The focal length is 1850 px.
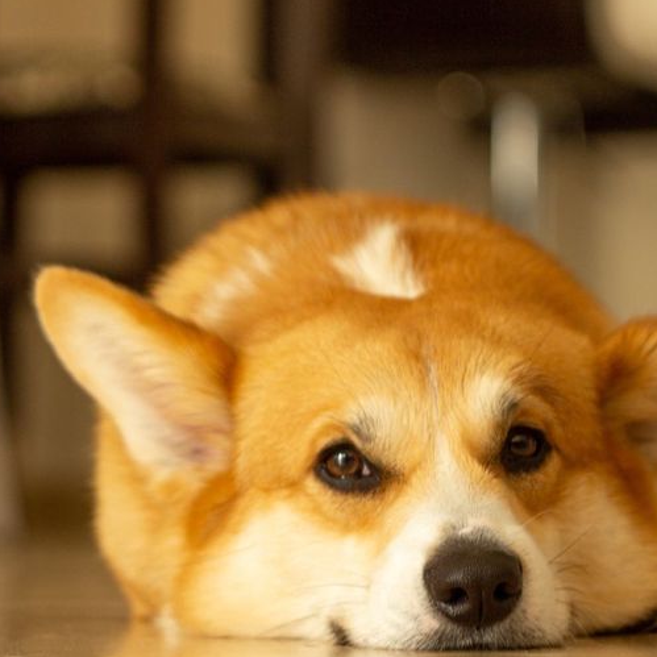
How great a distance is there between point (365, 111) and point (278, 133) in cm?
192

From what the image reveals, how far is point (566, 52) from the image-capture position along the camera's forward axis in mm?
4816

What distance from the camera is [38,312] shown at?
1.83 m

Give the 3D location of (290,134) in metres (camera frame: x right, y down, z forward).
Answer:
(-0.08, -0.40, 3.85)

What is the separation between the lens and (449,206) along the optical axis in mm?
2230

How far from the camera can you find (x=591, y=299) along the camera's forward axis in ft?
6.94

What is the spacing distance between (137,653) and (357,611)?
0.65 ft

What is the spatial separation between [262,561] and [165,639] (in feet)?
0.39

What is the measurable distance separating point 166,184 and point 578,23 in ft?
5.23

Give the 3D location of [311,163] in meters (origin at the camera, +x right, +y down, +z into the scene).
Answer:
(-0.04, -0.35, 3.91)

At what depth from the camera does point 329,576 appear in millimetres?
1685

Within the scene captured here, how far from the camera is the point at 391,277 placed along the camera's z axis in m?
1.89

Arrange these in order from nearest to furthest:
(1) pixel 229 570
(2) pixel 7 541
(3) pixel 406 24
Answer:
(1) pixel 229 570
(2) pixel 7 541
(3) pixel 406 24

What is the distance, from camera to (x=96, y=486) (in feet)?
6.73

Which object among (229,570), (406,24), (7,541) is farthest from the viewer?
(406,24)

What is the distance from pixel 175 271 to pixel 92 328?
14.9 inches

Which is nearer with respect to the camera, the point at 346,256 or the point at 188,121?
the point at 346,256

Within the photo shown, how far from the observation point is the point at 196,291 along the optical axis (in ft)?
6.75

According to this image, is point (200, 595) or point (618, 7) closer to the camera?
point (200, 595)

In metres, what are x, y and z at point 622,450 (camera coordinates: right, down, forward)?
(0.29, 0.12, 1.85)

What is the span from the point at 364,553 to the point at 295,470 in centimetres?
12

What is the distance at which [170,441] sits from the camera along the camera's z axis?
6.16 feet

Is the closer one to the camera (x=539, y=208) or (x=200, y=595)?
(x=200, y=595)
